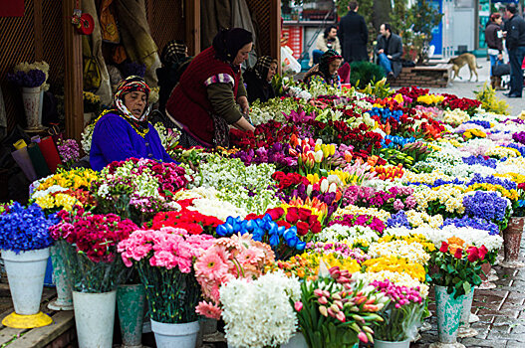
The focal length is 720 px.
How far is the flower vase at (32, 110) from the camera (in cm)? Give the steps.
Endpoints: (32, 87), (35, 129)
Physical size ≈ 35.7 cm
Apparent size = √((35 − 32)² + (129 − 87)²) = 42 px
Depth = focal length × physical size ÷ apparent size = 720 × 35.7 ÷ 42 = 612.0 cm
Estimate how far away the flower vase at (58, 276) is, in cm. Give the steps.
Endpoints: (58, 243), (58, 310)
Physical size ≈ 33.1 cm
Apparent size = 310 − 243 = 67 px
Depth = focal length × physical size ÷ apparent size = 720 × 33.1 ÷ 67 = 355.7 cm
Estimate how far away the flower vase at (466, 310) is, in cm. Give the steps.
Endpoints: (471, 288), (474, 336)
Physical size ≈ 26.9 cm
Apparent size = √((474 − 471)² + (336 − 288)²) = 48 px
Depth = focal length × physical size ÷ apparent size = 720 × 26.9 ÷ 48 = 403.5 cm
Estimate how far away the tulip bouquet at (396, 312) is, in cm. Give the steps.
Endpoints: (388, 279), (388, 341)
Physical size ≈ 27.3 cm
Apparent size = 341 − 279 = 62 px
Depth = focal length × physical size ÷ apparent size = 720 × 27.3 ÷ 62 = 317.0 cm
